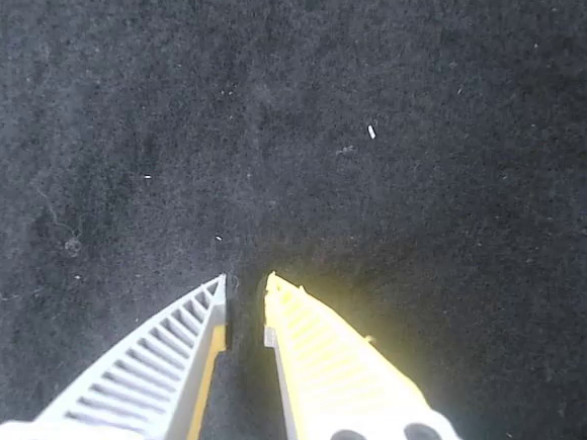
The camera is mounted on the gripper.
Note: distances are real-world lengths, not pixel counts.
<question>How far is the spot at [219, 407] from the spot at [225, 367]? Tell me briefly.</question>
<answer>I get 11 millimeters.</answer>
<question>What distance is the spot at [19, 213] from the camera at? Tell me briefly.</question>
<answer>About 134 millimeters.</answer>
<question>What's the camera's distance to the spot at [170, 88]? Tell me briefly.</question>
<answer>The depth is 131 millimeters.</answer>
